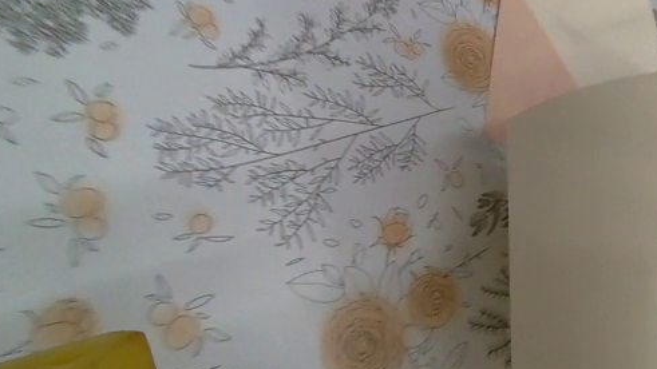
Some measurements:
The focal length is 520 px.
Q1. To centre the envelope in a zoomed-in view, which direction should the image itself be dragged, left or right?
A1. left

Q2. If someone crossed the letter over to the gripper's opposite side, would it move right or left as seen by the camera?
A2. left

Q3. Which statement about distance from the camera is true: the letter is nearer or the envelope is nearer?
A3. the letter is nearer

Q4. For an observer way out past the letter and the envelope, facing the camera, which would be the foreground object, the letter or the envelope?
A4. the envelope

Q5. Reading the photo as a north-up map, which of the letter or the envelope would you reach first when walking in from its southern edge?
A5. the letter

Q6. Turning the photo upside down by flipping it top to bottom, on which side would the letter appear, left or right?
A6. right

